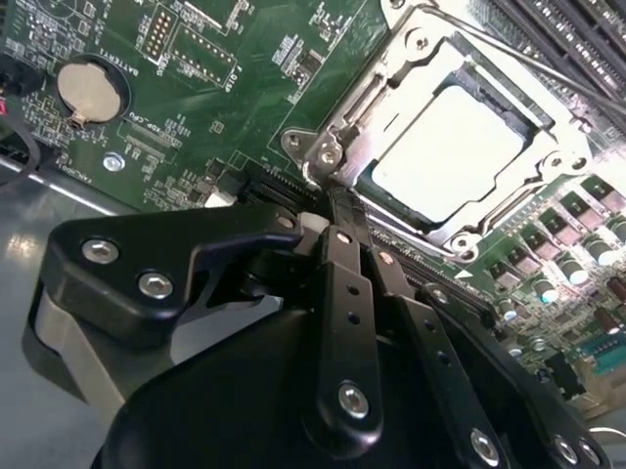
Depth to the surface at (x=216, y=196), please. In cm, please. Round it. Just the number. 14
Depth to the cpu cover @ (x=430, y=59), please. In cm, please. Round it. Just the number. 12
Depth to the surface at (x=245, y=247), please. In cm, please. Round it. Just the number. 10
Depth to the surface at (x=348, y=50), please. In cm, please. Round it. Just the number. 12
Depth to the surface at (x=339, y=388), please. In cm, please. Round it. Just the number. 6
